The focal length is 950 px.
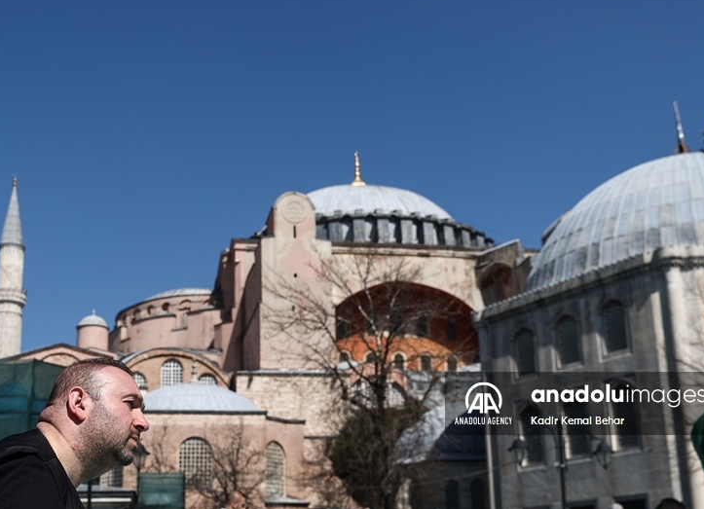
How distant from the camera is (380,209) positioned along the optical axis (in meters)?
53.4

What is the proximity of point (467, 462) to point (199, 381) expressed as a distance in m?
12.9

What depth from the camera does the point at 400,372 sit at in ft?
98.0

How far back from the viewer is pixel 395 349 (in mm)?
30243

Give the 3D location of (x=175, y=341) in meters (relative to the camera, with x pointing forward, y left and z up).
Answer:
(51.64, 9.55, -4.70)

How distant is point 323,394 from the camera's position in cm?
3809

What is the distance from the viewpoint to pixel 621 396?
89.3 feet

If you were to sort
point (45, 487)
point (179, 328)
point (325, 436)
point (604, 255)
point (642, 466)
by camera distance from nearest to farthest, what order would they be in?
1. point (45, 487)
2. point (642, 466)
3. point (604, 255)
4. point (325, 436)
5. point (179, 328)

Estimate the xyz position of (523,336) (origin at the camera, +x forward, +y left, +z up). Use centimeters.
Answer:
(3077, -557, -266)

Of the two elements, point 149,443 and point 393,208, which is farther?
point 393,208

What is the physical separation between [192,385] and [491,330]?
1209 centimetres

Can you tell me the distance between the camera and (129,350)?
182 feet

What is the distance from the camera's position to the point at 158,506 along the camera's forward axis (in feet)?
72.9

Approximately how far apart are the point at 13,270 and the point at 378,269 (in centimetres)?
2371

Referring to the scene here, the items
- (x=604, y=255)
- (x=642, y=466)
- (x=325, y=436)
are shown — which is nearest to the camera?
(x=642, y=466)

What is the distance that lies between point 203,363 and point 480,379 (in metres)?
14.8

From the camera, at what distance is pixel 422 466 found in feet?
95.9

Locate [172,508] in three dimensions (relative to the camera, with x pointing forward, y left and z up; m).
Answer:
(22.23, 4.21, -5.97)

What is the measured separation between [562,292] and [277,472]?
1269 centimetres

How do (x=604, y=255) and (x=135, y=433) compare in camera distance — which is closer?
(x=135, y=433)

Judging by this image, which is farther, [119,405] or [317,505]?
[317,505]

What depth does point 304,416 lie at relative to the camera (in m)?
38.3

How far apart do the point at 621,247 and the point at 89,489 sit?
2090 centimetres
